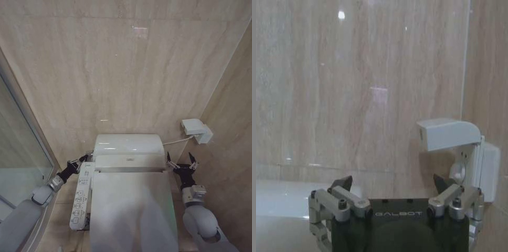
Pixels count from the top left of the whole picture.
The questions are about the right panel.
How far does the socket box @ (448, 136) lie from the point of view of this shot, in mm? I'd say 284 millimeters.
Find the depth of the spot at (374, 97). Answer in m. Approximately 0.464 meters.
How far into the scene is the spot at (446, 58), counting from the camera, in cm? Depth: 48.7 centimeters.
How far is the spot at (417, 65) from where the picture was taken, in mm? Roughly 479 millimeters.
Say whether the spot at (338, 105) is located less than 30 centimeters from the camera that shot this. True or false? False.
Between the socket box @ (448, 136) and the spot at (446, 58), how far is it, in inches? Around 10.6 inches.
